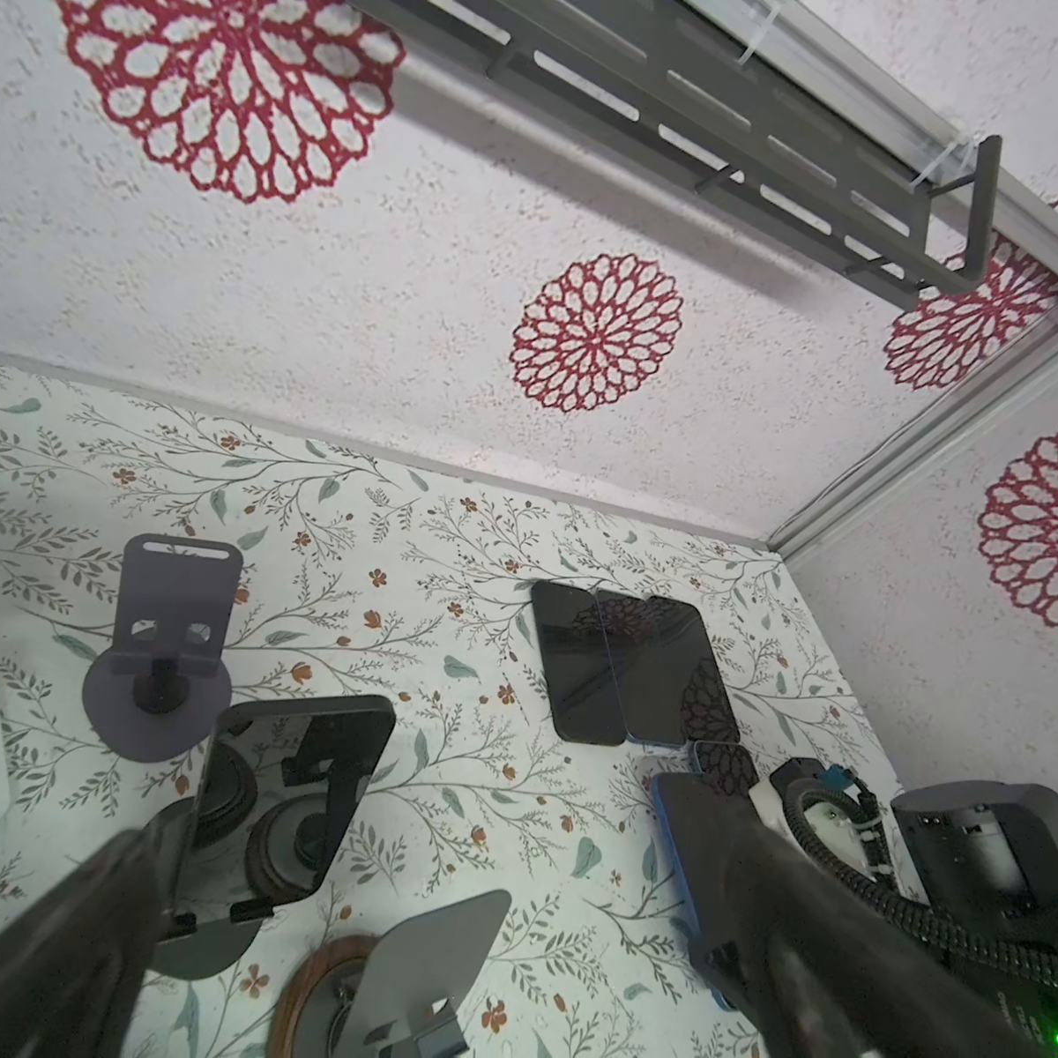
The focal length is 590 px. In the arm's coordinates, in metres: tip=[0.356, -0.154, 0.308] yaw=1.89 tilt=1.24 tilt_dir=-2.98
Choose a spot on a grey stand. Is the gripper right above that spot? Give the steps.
Grey stand: pixel (387, 1008)
Where the gripper would land: (215, 1021)
Gap right in the image ≈ 0.053 m
Gap up in the image ≈ -0.001 m
Image right, in the arm's axes = (cos(yaw), sin(yaw)) = (cos(1.89), sin(1.89)) = (-0.314, 0.949)
Image up, in the arm's axes = (-sin(yaw), cos(yaw)) = (-0.949, -0.314)
Move = gap right * image right + gap up * image up = 0.053 * (-0.314, 0.949) + (-0.001) * (-0.949, -0.314) = (-0.016, 0.051) m
New position = tip + move = (0.356, -0.154) + (-0.016, 0.051) = (0.340, -0.103) m
Length of the move = sqrt((-0.016)^2 + 0.051^2) = 0.053 m
Lined up (within 0.02 m)? 0.053 >= 0.02, so no
